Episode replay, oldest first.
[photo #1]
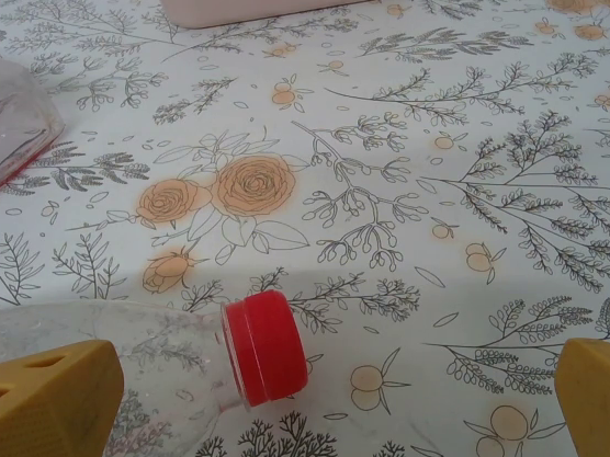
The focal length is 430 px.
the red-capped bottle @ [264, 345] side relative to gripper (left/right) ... left
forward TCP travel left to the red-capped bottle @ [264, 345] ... 2 cm
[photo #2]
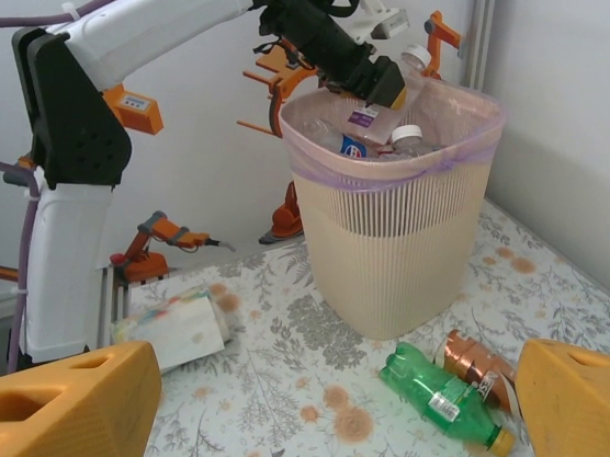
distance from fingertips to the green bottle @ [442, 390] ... 45 cm
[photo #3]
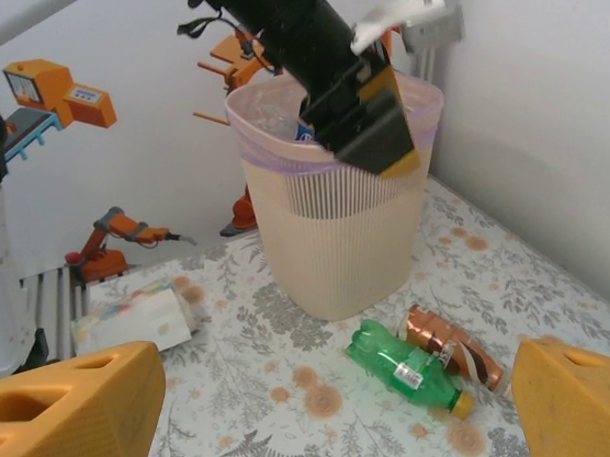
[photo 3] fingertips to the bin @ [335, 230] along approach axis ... 40 cm
